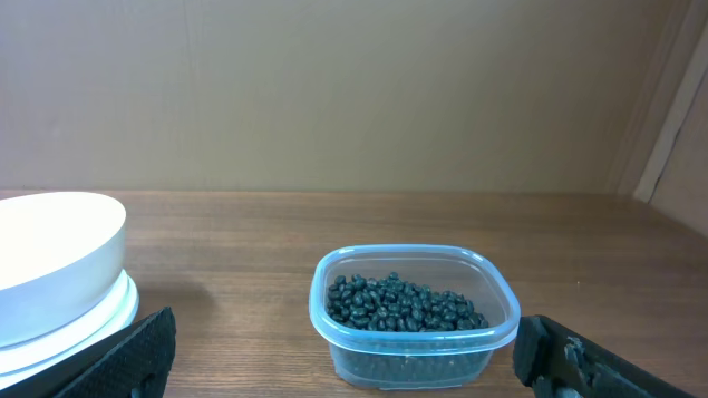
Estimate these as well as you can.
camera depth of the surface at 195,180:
24.6 inches
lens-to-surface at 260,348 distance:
12.7 inches
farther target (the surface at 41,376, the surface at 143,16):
the surface at 143,16
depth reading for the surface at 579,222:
22.0 inches
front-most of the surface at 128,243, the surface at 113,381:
the surface at 113,381
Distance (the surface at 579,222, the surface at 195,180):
24.8 inches
